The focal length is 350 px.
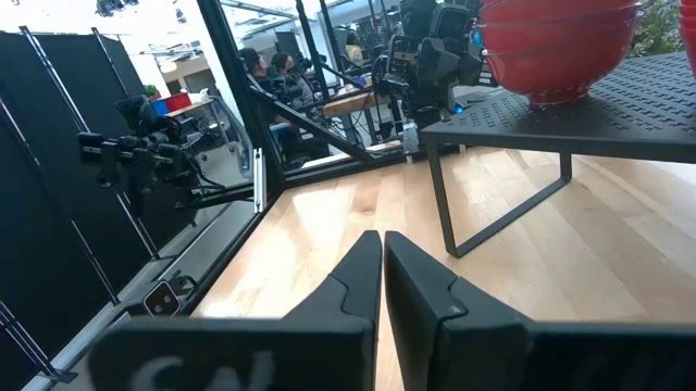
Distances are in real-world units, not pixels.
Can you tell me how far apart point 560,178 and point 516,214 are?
11.5 cm

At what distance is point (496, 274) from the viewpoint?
14.74 inches

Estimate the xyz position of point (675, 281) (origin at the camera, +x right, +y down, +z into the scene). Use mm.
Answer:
(286, 75, 305)

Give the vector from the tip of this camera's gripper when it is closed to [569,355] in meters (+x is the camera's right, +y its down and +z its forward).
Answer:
(0.012, -0.003, -0.074)

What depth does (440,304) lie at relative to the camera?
65 mm

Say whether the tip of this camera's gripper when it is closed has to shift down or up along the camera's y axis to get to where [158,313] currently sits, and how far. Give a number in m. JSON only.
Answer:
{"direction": "down", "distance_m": 0.133}

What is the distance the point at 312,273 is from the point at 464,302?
429 millimetres

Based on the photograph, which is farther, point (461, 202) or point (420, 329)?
point (461, 202)

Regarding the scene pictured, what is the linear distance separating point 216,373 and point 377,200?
59.2 cm

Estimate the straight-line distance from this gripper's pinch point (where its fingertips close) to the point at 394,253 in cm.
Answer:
1.6

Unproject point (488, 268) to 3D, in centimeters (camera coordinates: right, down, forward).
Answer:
(15.5, 8.0, 38.6)

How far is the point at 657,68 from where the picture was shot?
0.324 metres

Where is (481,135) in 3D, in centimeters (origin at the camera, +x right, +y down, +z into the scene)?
(11.5, -5.3, 30.4)

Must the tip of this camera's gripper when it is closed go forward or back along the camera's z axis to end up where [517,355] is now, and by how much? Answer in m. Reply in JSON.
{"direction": "back", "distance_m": 0.070}

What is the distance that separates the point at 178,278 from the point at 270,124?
17.15 inches

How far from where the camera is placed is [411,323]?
0.263ft

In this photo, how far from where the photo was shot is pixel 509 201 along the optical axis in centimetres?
49.5

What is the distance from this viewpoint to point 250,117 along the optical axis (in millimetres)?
775

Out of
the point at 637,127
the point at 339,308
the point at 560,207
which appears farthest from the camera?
the point at 560,207

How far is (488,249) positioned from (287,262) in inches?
11.09

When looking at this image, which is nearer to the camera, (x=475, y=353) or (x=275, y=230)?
(x=475, y=353)

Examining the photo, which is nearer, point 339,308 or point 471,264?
point 339,308

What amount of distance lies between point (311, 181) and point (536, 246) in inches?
20.72

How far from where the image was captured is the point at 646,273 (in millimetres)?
322

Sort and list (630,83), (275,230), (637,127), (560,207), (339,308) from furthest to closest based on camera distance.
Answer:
(275,230) → (560,207) → (630,83) → (637,127) → (339,308)

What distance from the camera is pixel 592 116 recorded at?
0.266 metres

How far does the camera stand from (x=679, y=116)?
22.2 cm
